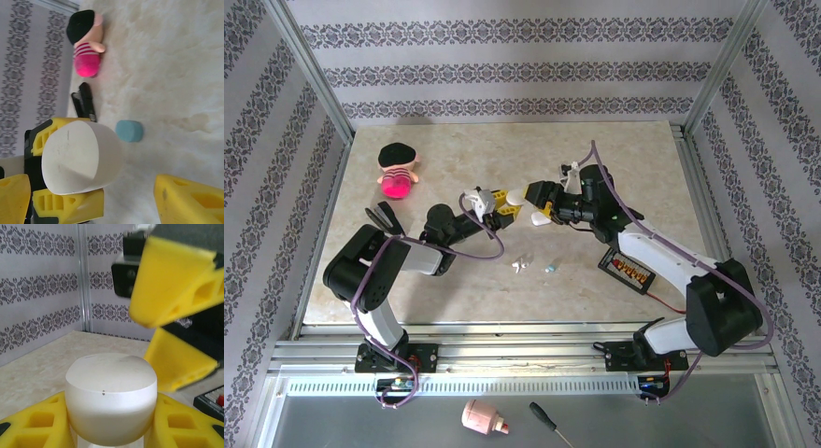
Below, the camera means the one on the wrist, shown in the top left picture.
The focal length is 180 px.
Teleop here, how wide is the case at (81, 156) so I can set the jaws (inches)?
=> Around 1.6 in.
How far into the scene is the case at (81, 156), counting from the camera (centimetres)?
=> Around 9.9 cm.
